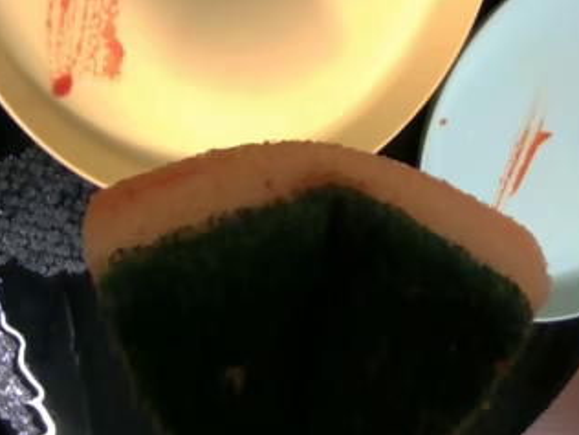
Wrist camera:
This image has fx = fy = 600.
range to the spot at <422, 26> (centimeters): 22.6
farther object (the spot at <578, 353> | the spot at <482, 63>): spot at <578, 353>
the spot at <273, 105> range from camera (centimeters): 22.4
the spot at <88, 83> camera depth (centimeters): 19.1
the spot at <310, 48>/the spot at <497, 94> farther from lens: spot at <497, 94>
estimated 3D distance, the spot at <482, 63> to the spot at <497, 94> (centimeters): 2.1
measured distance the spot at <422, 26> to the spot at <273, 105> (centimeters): 6.4
